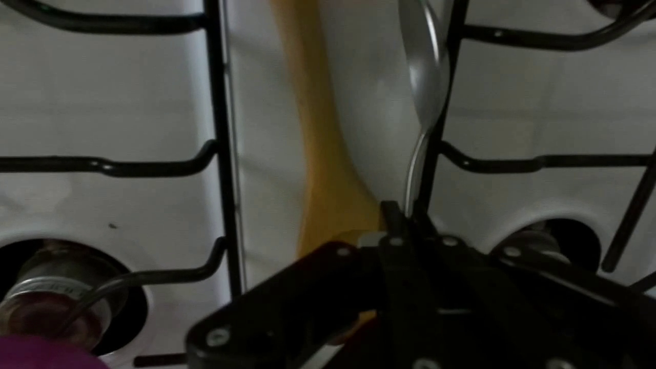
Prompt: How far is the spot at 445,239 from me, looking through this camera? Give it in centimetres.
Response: I'd estimate 13.0 centimetres.

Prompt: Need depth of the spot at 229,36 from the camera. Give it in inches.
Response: Roughly 6.7 inches.

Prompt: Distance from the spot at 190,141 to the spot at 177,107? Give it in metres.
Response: ~0.019 metres

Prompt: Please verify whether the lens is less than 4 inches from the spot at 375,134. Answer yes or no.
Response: No.

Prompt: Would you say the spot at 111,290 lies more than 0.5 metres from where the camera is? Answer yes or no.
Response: No.

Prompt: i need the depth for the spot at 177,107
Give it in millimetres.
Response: Roughly 196 millimetres from the viewpoint.

